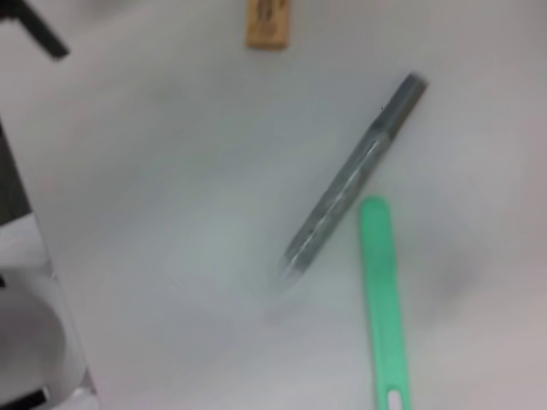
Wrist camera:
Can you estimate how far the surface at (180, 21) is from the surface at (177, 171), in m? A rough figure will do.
0.08 metres
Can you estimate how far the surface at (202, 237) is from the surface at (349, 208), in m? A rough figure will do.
0.08 metres
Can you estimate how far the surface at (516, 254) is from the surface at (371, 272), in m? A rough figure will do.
0.07 metres
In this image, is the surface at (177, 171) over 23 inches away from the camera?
no
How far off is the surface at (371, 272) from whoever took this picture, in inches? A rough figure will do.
10 inches
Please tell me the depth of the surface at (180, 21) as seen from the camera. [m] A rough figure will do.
0.29 metres
